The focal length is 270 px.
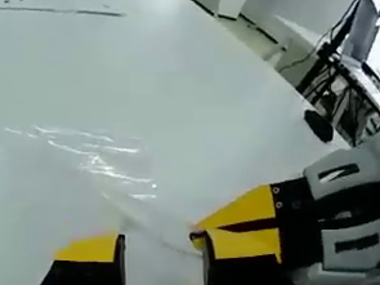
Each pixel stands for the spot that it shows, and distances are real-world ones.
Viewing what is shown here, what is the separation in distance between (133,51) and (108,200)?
311mm

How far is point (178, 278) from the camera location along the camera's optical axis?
0.763 feet

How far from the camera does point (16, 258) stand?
0.169 metres

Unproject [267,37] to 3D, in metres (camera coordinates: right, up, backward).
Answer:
(1.465, 1.867, -4.625)

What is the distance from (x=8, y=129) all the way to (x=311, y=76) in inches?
38.27

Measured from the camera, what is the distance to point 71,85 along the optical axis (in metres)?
0.332

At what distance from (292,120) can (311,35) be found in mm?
2354

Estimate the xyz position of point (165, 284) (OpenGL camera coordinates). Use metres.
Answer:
(-0.018, -0.129, -0.222)

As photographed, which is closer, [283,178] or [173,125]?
[173,125]

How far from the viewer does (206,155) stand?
371 millimetres

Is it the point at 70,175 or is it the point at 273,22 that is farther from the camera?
the point at 273,22

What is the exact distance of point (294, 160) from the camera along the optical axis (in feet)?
1.567

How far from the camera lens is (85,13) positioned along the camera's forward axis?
495 mm

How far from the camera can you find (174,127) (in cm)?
37.9

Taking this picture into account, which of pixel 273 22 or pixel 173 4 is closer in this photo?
pixel 173 4

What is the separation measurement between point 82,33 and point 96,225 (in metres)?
0.359

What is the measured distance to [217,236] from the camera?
0.107 metres
